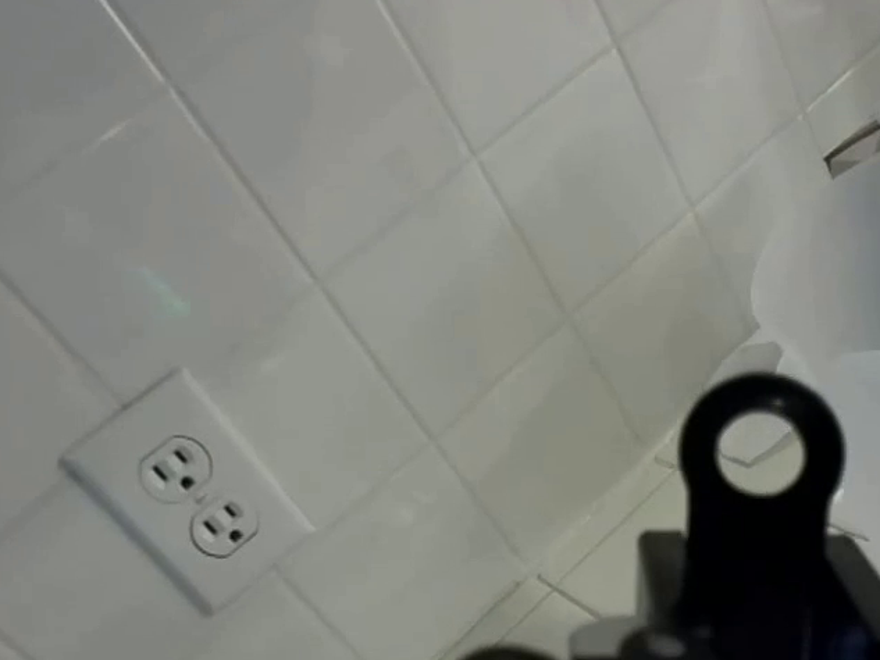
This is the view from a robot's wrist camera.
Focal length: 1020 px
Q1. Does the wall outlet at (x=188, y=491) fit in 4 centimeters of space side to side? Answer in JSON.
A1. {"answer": false}

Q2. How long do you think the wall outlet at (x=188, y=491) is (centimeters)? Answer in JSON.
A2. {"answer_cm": 11.2}

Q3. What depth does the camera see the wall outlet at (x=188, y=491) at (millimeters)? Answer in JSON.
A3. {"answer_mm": 509}

